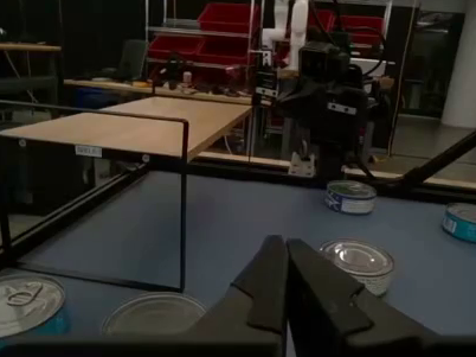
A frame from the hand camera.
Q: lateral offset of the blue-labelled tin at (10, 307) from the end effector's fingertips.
Lining my fingers up with the blue-labelled tin at (10, 307) takes a sideways move of 8.3in to the left.

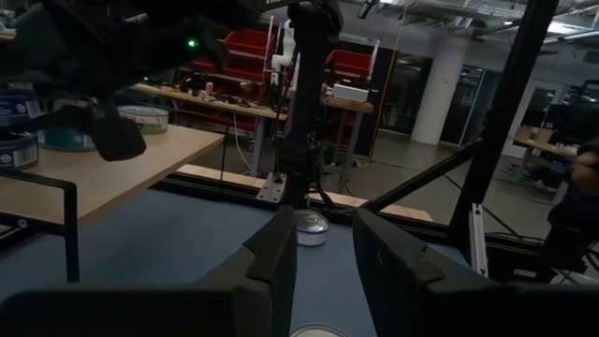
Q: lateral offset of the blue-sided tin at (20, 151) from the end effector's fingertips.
Lining my fingers up with the blue-sided tin at (20, 151) takes a sideways move of 11.7in to the left.

